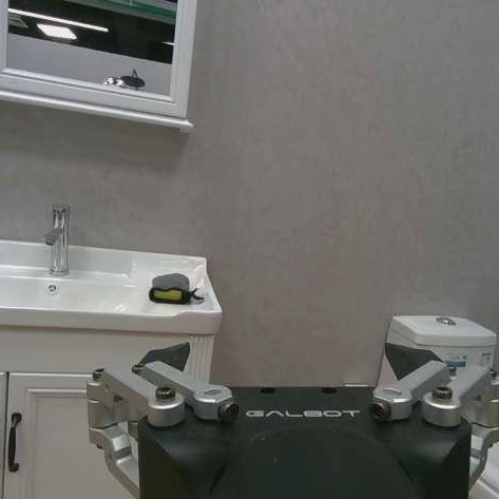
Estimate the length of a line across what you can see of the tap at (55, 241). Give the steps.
Real size ≈ 19.4 cm
Edges: (55, 275), (57, 205)
Size in the image = √((57 - 55)² + (275 - 205)²) = 70 px
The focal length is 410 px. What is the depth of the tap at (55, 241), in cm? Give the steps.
Depth = focal length · real size / size in the image = 410 · 19.4 / 70 = 113.6 cm
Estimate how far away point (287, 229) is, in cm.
134.3
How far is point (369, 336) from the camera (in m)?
1.48
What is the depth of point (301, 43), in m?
1.25
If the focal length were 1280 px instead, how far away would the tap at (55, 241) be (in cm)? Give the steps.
Depth = focal length · real size / size in the image = 1280 · 19.4 / 70 = 354.7 cm
